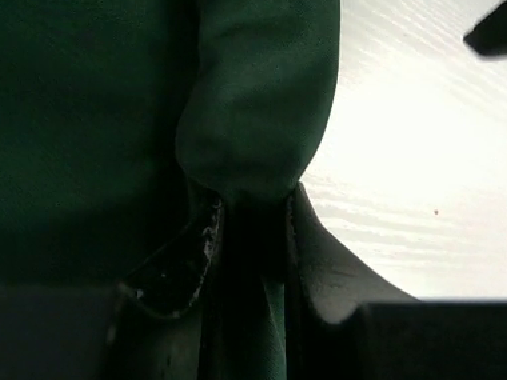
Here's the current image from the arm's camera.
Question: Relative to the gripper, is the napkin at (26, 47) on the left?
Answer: Yes.

